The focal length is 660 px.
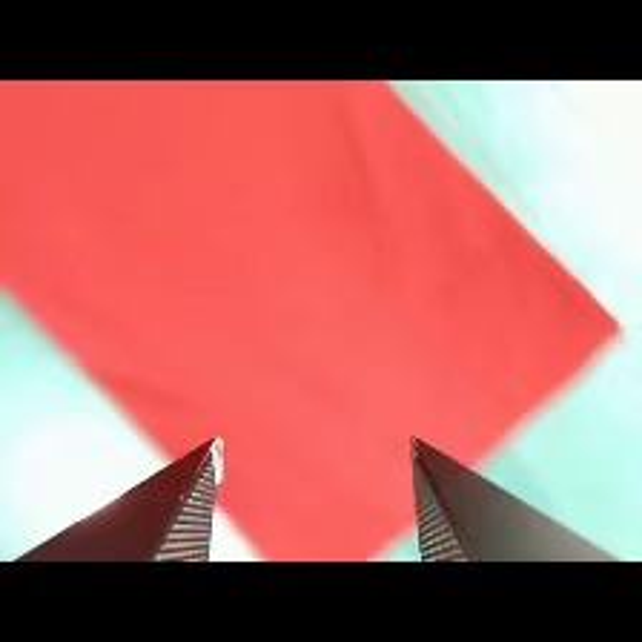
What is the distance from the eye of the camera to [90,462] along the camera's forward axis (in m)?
0.35

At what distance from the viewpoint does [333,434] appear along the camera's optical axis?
34.3 centimetres

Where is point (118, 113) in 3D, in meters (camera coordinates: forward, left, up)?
(0.341, 0.083, 0.126)

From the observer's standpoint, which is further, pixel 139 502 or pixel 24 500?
pixel 24 500

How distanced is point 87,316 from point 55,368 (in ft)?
0.11

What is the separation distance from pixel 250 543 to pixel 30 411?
0.14 metres

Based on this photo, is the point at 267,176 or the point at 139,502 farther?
the point at 267,176

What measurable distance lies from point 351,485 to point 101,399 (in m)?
0.14

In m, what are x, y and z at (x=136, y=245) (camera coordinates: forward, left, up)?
(0.343, 0.074, 0.058)

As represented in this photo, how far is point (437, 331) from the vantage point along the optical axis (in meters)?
0.34

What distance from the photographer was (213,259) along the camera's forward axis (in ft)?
1.12

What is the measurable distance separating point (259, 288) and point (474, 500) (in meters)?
0.23

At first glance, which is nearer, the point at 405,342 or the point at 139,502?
the point at 139,502

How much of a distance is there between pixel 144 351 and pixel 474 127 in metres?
0.20

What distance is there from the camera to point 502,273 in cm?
33.4

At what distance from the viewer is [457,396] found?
0.34 metres

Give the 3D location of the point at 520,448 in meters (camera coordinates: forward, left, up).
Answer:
(0.339, -0.124, -0.047)

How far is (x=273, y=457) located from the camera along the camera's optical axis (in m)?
0.34

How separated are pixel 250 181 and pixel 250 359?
9.2cm

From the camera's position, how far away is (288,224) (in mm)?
338

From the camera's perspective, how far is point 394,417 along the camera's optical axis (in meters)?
0.34
